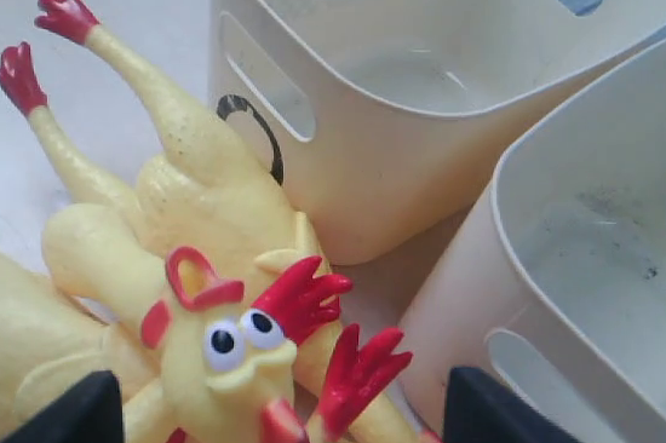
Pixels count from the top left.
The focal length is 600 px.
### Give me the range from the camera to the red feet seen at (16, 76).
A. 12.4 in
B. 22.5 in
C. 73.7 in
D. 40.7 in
A

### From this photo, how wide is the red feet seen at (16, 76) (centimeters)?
2.0 cm

